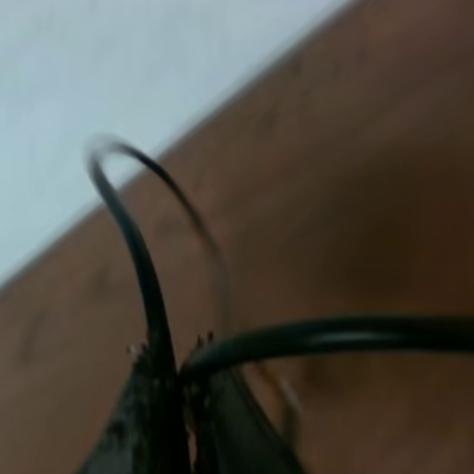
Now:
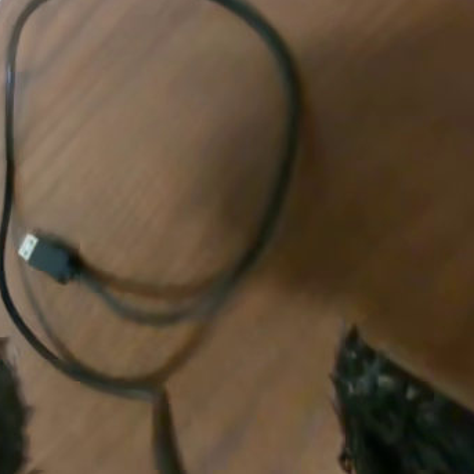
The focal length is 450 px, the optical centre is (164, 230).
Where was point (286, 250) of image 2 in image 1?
[416, 391]
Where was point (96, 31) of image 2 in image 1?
[257, 205]
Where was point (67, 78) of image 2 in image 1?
[227, 230]
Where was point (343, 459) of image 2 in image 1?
on the gripper
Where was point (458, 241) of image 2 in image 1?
out of view
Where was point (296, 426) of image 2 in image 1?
out of view
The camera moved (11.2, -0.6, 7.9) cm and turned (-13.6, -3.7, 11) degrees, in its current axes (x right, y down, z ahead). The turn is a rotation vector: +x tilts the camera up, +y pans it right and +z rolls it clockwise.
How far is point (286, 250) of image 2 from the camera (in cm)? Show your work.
Same point in image 1: (416, 391)
Lens distortion: small
Corrected for the turn = (416, 391) rotated by (13.6, 3.7, -11) degrees = (460, 230)
Disparity in x = 460 − 286 = 174 px
Pixels from centre = 460 − 164 = 296 px
Depth = (focal length × move right − pixels from centre × move ahead) ÷ disparity = (450 × 11.2 − 296 × 7.9) ÷ 174 = (5040 − 2338.4) ÷ 174 = 2701.6 ÷ 174 = 15.5 cm
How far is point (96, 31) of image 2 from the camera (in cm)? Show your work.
Same point in image 1: (257, 205)
Lens distortion: small
Corrected for the turn = (257, 205) rotated by (13.6, 3.7, -11) degrees = (275, 72)
Disparity in x = 275 − 96 = 179 px
Pixels from centre = 275 − 164 = 111 px
Depth = (focal length × move right − pixels from centre × move ahead) ÷ disparity = (450 × 11.2 − 111 × 7.9) ÷ 179 = (5040 − 876.9) ÷ 179 = 4163.1 ÷ 179 = 23.3 cm
